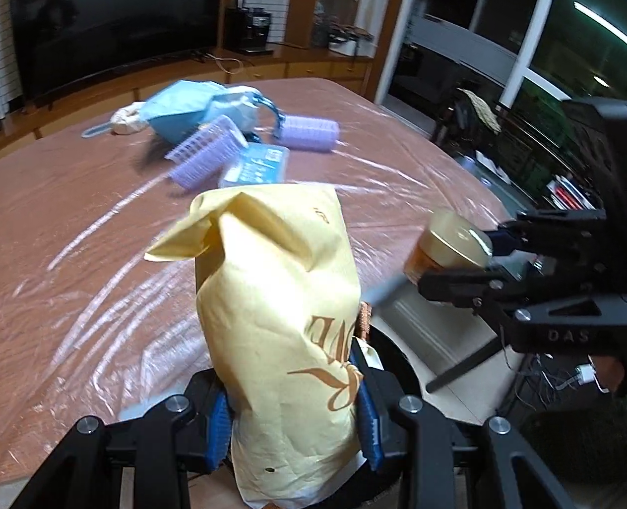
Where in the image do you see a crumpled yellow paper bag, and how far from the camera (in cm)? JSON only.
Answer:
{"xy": [281, 328], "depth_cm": 7.6}

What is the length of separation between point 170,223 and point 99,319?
0.329ft

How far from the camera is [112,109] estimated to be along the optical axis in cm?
121.1

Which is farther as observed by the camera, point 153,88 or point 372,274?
point 153,88

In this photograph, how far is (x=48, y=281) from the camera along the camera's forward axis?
0.170 meters

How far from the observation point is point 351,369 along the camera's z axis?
0.288 ft

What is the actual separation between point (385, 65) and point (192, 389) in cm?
293.6

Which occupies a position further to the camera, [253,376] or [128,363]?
[128,363]

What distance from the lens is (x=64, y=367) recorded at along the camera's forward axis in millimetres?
135

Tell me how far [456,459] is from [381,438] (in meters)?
0.023

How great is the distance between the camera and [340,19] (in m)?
2.100

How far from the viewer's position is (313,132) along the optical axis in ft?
1.076

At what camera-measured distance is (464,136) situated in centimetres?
156.3

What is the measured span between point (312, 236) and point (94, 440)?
82 millimetres

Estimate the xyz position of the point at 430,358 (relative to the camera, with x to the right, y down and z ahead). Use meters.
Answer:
(0.453, 0.387, 1.057)

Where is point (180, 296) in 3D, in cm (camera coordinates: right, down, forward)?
(-9.0, 2.8, 19.0)

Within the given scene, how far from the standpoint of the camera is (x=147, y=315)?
176 mm

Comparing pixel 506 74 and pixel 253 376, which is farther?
pixel 506 74

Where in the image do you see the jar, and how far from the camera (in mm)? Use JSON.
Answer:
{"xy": [449, 248], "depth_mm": 149}
